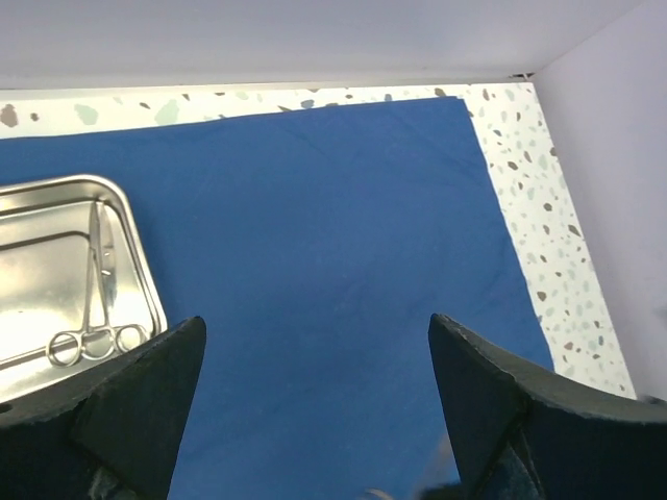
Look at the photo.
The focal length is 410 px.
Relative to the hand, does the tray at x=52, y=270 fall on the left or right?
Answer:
left
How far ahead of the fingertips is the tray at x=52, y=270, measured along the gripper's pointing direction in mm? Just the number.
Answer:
135
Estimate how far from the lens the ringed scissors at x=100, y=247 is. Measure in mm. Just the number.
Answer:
355
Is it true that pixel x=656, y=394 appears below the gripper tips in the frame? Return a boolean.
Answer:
True
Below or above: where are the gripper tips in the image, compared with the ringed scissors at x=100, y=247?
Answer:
Below
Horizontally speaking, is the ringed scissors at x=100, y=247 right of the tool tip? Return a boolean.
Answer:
False
